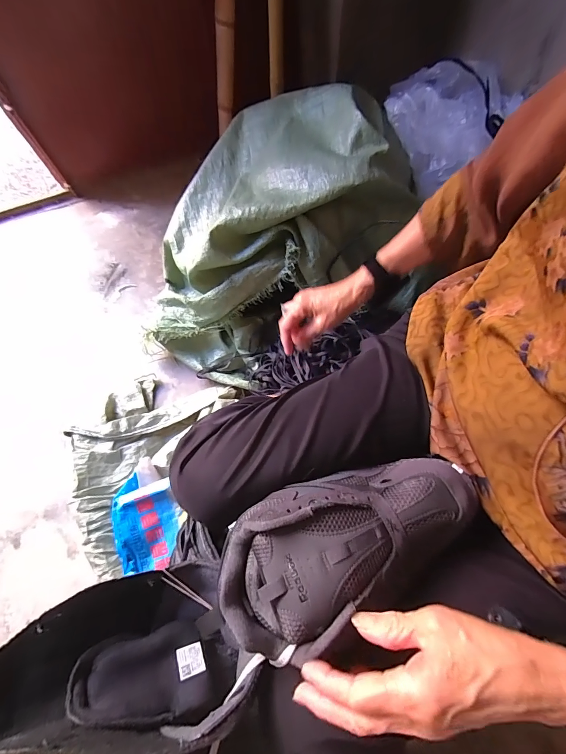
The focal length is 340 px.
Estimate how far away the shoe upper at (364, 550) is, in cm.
30.3
